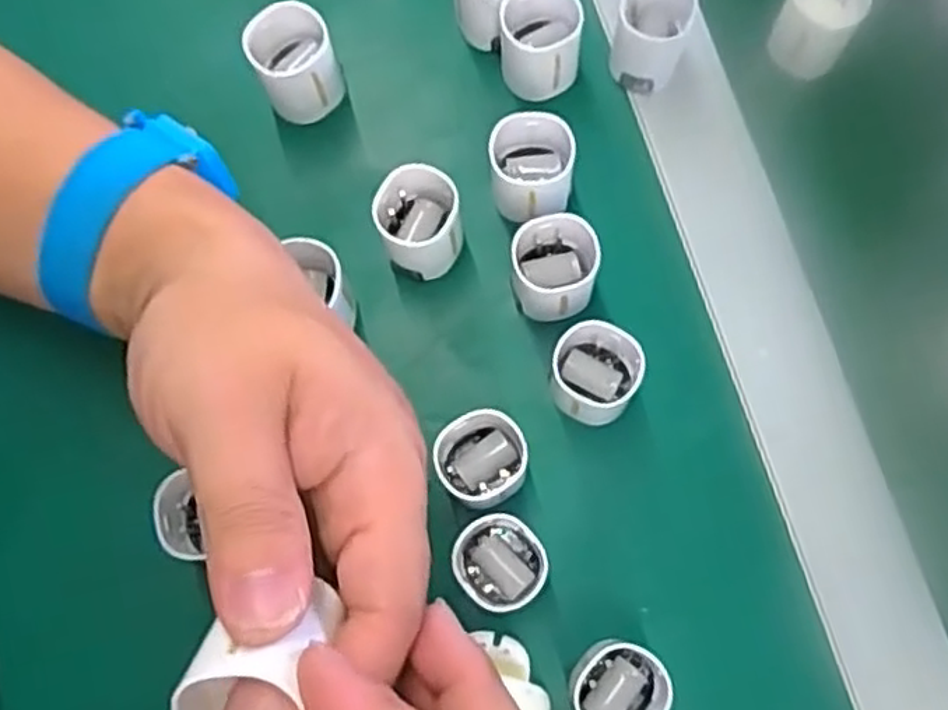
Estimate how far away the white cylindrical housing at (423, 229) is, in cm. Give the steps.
Opposite edges: (422, 163), (422, 281)
Real size ~ 4.4 cm
Apparent size = 281 - 163 = 118 px
Focal length ~ 890 px
Distance = focal length * real size / apparent size = 890 * 4.4 / 118 = 33.2 cm
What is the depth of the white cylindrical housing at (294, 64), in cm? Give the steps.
Opposite edges: (267, 6), (326, 118)
Real size ~ 4.9 cm
Apparent size = sqrt((326 - 267)**2 + (118 - 6)**2) = 127 px
Distance = focal length * real size / apparent size = 890 * 4.9 / 127 = 34.3 cm
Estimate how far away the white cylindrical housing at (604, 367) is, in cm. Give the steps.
Opposite edges: (598, 320), (598, 427)
Real size ~ 3.9 cm
Apparent size = 427 - 320 = 107 px
Distance = focal length * real size / apparent size = 890 * 3.9 / 107 = 32.4 cm
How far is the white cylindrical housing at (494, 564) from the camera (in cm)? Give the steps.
Opposite edges: (500, 513), (500, 615)
Real size ~ 3.5 cm
Apparent size = 615 - 513 = 102 px
Distance = focal length * real size / apparent size = 890 * 3.5 / 102 = 30.5 cm
